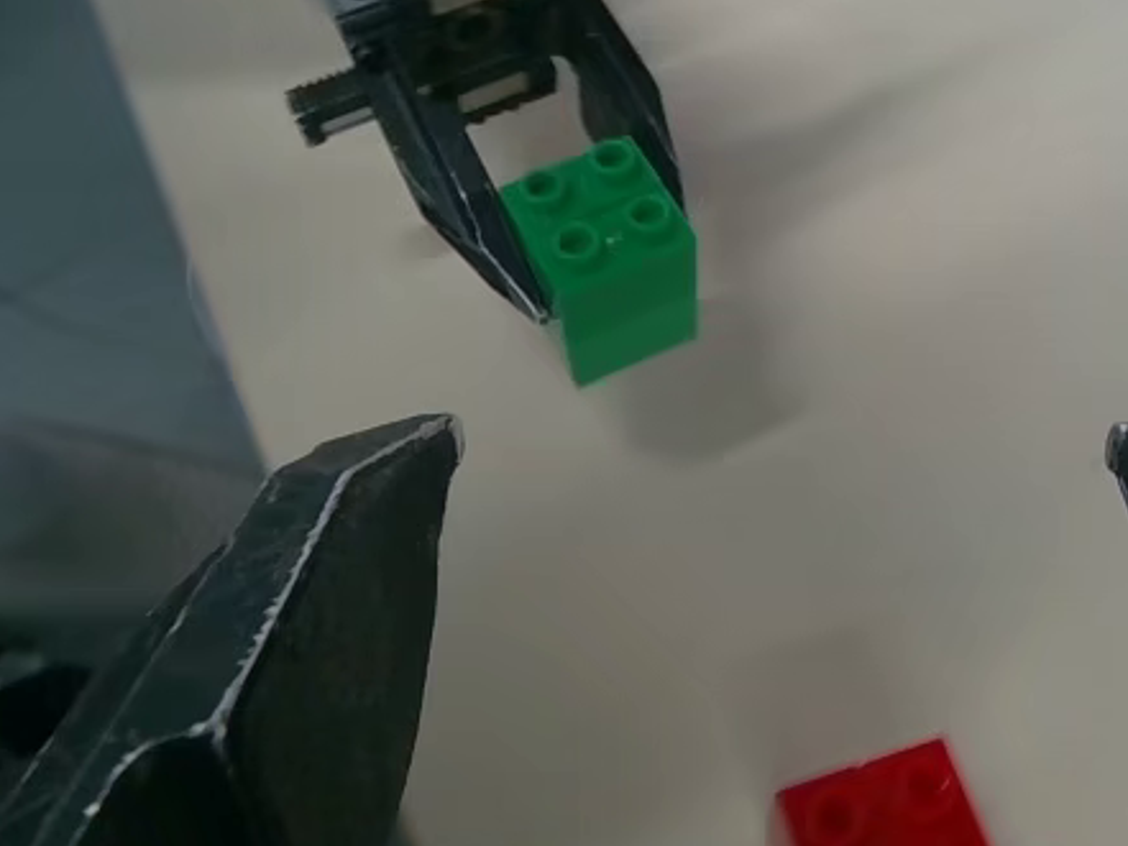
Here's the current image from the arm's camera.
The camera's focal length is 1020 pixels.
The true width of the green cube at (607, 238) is 1.3 inches.
